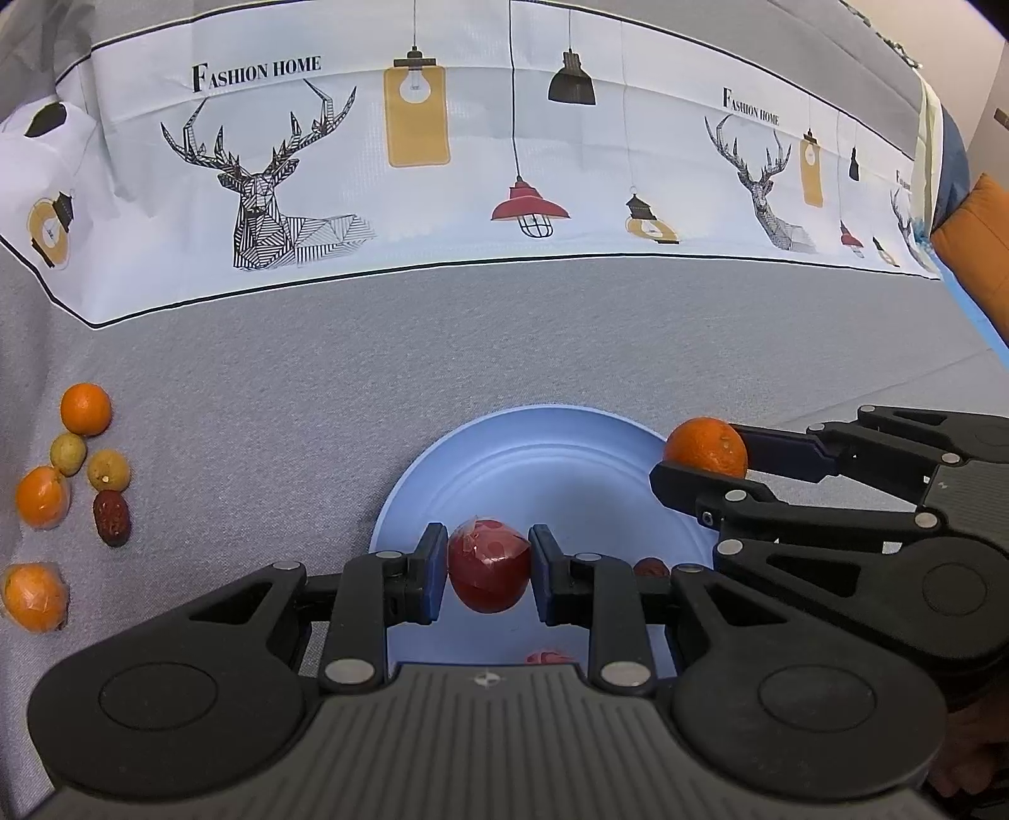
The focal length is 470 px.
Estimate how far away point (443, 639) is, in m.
0.20
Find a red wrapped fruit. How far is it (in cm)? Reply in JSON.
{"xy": [489, 572], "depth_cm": 13.3}
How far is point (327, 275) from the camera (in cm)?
34.8
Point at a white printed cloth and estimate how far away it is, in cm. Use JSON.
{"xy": [441, 189], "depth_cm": 40.6}
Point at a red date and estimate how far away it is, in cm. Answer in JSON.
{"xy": [113, 518], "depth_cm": 19.1}
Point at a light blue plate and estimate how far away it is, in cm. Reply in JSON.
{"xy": [504, 455], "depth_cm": 26.0}
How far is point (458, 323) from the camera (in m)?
0.33
